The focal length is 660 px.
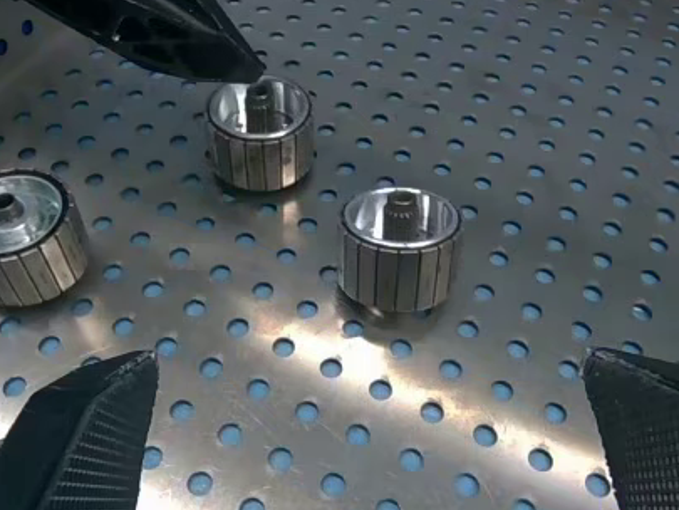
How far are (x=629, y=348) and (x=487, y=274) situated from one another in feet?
0.171

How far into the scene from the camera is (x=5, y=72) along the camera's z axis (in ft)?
0.912

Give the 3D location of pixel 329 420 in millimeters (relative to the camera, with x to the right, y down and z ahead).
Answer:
(-3, 49, 195)

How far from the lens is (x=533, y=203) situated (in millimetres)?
261

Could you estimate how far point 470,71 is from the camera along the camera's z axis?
1.026 ft

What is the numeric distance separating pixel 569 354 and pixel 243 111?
14.4 centimetres

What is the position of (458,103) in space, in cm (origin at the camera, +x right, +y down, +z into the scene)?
(5.2, -6.6, 29.7)

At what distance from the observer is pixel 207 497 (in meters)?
0.176

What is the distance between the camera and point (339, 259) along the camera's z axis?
0.214 meters

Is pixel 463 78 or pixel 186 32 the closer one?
pixel 186 32

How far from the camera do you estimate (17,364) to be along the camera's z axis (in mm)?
196

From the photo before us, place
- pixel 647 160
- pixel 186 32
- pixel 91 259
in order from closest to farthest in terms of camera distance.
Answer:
pixel 186 32
pixel 91 259
pixel 647 160

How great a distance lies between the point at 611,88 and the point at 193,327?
8.77 inches

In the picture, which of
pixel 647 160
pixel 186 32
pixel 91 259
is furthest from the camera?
pixel 647 160

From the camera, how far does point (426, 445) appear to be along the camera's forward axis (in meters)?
0.193

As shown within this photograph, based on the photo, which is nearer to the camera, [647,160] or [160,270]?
[160,270]

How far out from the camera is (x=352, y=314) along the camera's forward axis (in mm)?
218

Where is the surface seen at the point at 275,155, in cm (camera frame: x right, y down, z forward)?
(-2.3, -3.5, 23.6)

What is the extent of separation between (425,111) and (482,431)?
14.8 cm

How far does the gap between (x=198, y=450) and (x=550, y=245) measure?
0.486ft

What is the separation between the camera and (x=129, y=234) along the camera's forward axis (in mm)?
233

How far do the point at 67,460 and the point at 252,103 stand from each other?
0.188m

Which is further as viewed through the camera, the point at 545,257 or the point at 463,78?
the point at 463,78
